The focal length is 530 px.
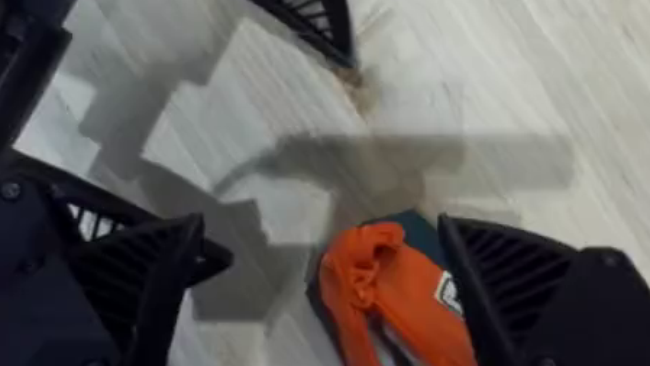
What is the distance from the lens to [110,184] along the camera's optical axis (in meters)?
0.298

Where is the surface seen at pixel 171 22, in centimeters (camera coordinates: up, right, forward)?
(8.9, -8.5, 29.2)

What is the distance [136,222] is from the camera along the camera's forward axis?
193mm

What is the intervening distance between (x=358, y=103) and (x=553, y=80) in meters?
0.106

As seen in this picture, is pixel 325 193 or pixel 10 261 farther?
pixel 325 193

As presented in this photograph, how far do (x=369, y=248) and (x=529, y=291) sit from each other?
0.100 metres

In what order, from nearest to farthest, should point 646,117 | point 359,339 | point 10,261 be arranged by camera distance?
point 10,261 → point 359,339 → point 646,117

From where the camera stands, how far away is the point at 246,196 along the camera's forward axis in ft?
0.970

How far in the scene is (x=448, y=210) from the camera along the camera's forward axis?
292 mm

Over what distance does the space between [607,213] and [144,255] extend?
247 mm

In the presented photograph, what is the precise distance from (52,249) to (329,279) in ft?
0.376

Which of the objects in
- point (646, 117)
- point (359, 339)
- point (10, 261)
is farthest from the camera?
point (646, 117)

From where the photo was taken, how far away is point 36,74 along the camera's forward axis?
7.06 inches

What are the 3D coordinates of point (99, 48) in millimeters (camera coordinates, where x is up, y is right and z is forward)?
(76, -127, 294)

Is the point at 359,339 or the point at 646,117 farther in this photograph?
the point at 646,117

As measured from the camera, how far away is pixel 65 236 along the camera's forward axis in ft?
0.590

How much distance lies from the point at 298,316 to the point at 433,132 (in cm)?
12.7

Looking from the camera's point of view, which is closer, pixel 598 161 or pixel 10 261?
pixel 10 261

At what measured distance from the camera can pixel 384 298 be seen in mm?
209

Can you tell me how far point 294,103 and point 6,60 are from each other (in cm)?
15.4

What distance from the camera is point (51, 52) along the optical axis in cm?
18.3

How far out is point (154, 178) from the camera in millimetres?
297

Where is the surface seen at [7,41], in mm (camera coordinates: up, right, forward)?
(43, -96, 159)
